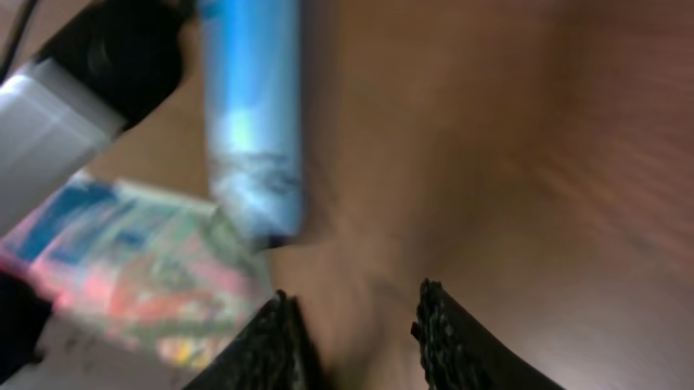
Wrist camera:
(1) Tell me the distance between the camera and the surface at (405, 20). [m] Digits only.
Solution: 0.581
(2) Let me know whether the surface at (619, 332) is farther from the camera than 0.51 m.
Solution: No
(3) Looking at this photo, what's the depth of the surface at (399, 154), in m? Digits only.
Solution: 0.493
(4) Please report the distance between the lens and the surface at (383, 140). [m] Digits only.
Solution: 0.537
